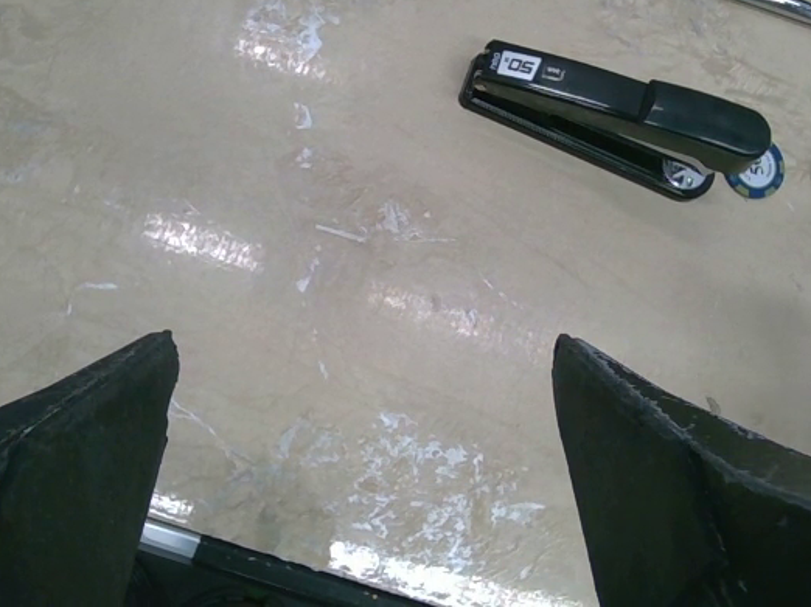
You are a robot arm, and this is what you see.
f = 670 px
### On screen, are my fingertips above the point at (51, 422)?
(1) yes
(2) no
(1) yes

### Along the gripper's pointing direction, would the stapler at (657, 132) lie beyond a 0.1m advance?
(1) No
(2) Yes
(2) Yes

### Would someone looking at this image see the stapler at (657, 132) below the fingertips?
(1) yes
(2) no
(2) no

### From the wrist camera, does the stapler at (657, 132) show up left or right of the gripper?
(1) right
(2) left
(1) right

